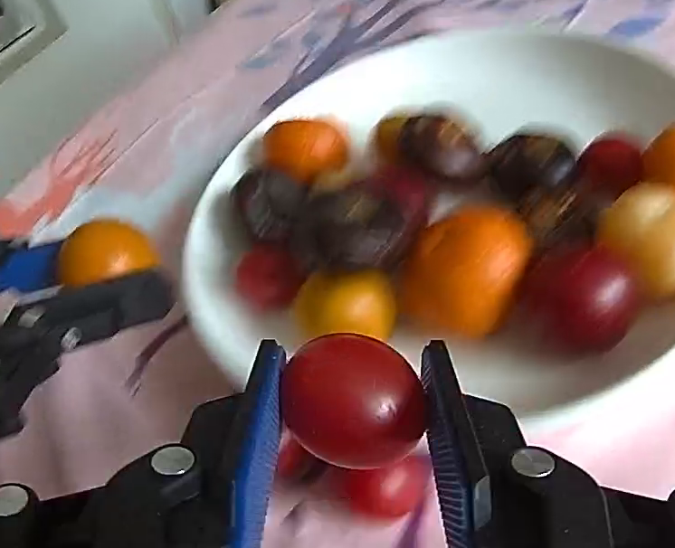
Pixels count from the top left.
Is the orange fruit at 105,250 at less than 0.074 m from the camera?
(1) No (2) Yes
1
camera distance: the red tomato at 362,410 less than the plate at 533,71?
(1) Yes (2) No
1
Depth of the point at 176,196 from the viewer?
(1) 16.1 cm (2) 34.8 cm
2
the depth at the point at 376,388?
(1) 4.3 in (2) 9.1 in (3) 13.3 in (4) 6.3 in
1
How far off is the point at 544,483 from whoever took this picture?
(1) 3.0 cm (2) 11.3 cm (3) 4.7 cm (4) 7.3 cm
4
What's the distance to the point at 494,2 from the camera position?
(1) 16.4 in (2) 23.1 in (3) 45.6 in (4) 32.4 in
1
